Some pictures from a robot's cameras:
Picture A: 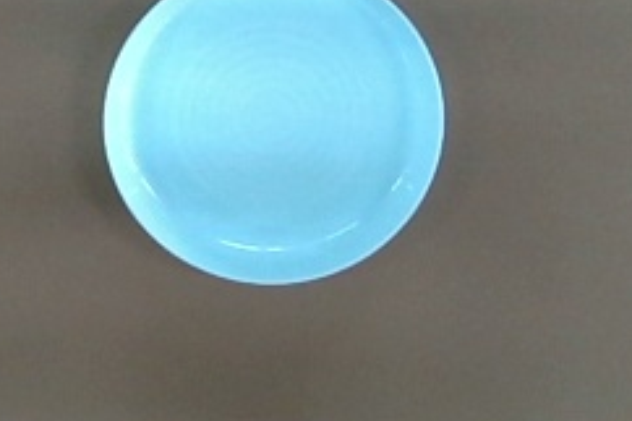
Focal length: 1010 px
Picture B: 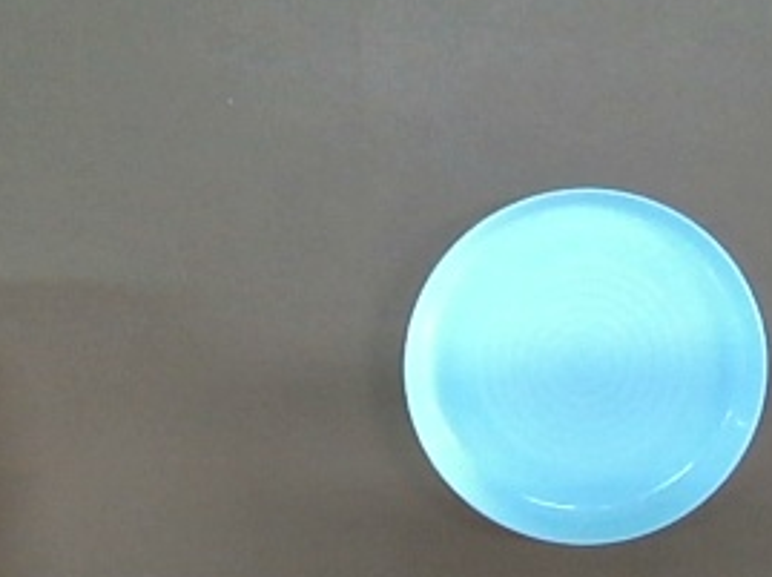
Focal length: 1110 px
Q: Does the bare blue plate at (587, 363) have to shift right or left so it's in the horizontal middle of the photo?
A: left
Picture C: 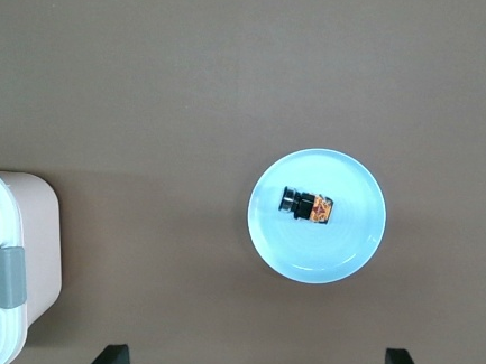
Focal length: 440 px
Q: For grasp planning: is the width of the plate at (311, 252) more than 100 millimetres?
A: Yes
